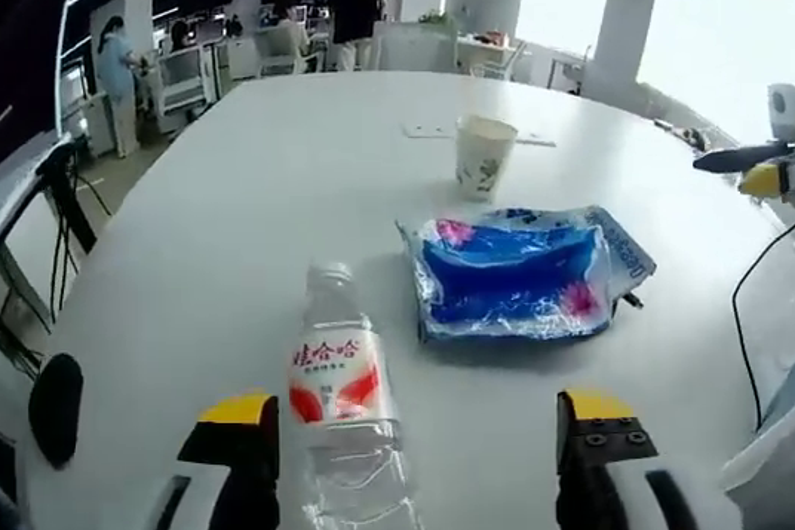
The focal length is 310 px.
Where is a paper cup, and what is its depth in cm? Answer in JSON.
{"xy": [485, 140], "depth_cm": 29.3}
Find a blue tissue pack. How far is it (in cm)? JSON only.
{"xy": [528, 273], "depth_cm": 20.8}
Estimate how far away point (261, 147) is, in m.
0.42
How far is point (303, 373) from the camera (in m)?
0.13
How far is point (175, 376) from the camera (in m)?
0.16
